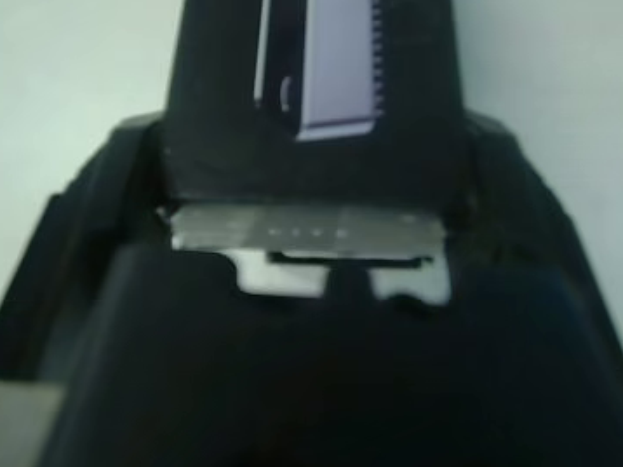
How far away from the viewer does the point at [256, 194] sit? Approximately 0.09 m.
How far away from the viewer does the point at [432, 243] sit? Approximately 0.10 m.
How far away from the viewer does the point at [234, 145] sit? Approximately 0.09 m.
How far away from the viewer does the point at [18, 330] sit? Approximately 0.07 m.
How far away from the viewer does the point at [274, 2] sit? Approximately 0.10 m.
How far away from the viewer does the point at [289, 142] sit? Approximately 0.09 m.
